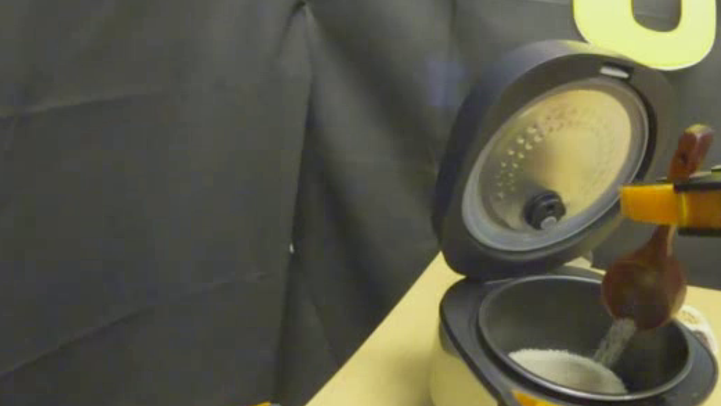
Question: Report the depth value at the rice cooker at pixel (558, 351). [m]
Answer: around 0.459 meters

Question: how about pixel (360, 250), is it farther than 0.6 meters from the camera
Yes or no?
Answer: yes

Question: Find the distance between the rice cooker at pixel (558, 351) and pixel (534, 243). [m]
Answer: around 0.156 meters

Question: Which would the camera see as farther away: pixel (90, 405) or pixel (534, 243)?
Answer: pixel (90, 405)

Question: Estimate the distance that separates pixel (90, 405) and pixel (33, 139). [m]
Answer: around 0.507 meters

